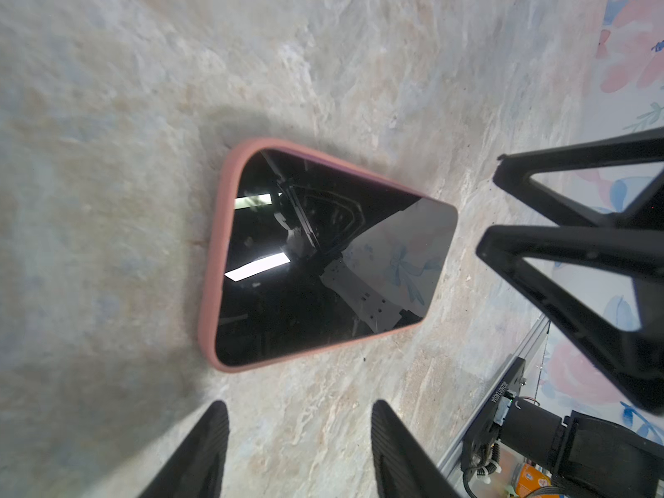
- Estimate depth: the point at (46, 466). Use cm.
= 6.5
- Work out how far the point at (493, 41) is from the camera's viewpoint. Use cm.
= 21.1
- From the camera, how far is the point at (364, 371)? Use cm.
= 16.9
- Pick the farther one: the point at (355, 68) or the point at (194, 286).
= point at (355, 68)
- At what distance from the camera does the point at (313, 293) appear? Use cm.
= 11.0
- How far from the camera would you say the point at (1, 53) is? Use cm.
= 5.1
